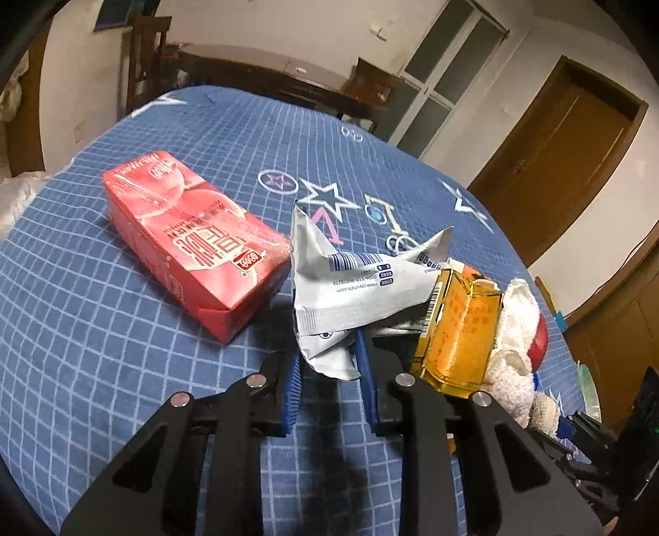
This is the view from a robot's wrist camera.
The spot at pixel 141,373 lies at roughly ten centimetres from the camera.
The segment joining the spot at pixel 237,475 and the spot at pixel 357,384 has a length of twelve centimetres.
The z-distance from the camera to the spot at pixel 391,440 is thirteen centimetres.
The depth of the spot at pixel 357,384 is fifteen centimetres.
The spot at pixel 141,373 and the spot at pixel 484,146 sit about two hundred fifty-eight centimetres from each other.
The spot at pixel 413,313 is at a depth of thirteen centimetres.
